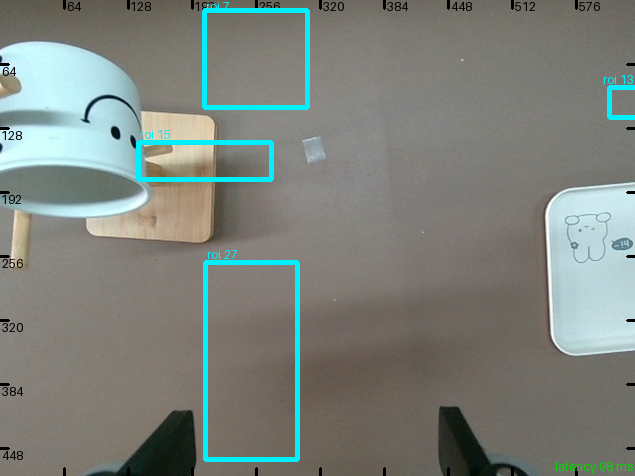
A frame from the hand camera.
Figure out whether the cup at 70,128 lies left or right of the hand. Left
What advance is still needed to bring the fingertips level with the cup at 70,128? 93 millimeters
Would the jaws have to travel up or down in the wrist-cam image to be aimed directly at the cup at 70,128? Up
